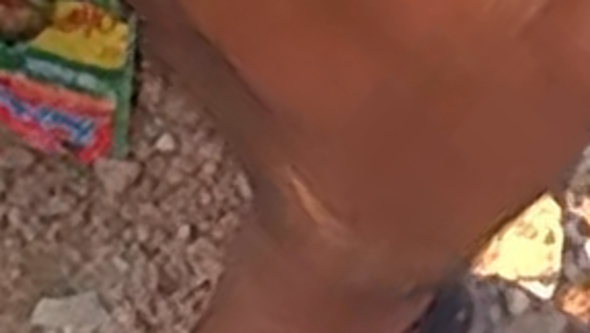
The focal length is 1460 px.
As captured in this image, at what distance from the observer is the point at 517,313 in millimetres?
627

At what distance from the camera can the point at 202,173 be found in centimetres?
65.4

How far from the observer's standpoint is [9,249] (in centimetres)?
63.6

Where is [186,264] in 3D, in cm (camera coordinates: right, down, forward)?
(-4.7, 4.2, 63.5)

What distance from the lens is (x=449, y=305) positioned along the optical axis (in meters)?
0.582

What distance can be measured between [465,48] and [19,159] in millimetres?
484

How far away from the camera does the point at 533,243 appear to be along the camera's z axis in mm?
635

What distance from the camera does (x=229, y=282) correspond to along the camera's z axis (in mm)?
500

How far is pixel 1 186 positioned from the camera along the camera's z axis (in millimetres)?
648

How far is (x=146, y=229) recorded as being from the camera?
0.642m

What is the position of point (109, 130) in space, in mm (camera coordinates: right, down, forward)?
(-84, -16, 662)

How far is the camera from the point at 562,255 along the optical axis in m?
0.644

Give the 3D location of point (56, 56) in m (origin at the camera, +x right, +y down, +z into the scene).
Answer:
(-0.110, -0.051, 0.670)
